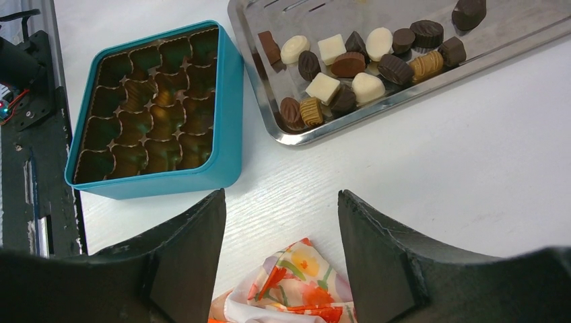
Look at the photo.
Suppose you stand behind the camera facing the same way. Which shoulder, right or left, is the box at <168, 182> farther from? right
Seen through the back of a slide of this image, which side holds the tray at <512, 27>, left or right? left
For a narrow frame that holds only half the photo, right or left, which half should go in so the part of the tray at <512, 27> is included? right
To slide the box at <168, 182> to the horizontal centre of the photo, which way should it move, left or right? right
